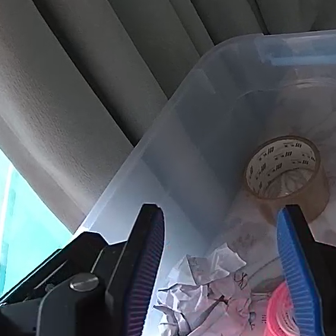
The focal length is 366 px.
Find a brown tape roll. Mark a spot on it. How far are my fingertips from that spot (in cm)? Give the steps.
Where the fingertips would meet: at (219, 217), depth: about 12.9 cm
Brown tape roll: at (285, 168), depth: about 41.0 cm
Ahead = object depth - fingertip depth = 41.0 - 12.9 = 28.1 cm
Right of the fingertips: about 7.8 cm
Down from the fingertips: about 2.2 cm
Distance = sqrt(ahead^2 + right^2 + down^2) = sqrt(28.1^2 + 7.8^2 + 2.2^2) = 29.2 cm
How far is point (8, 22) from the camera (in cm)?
22.0
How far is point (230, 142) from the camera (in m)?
0.395
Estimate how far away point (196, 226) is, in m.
0.365
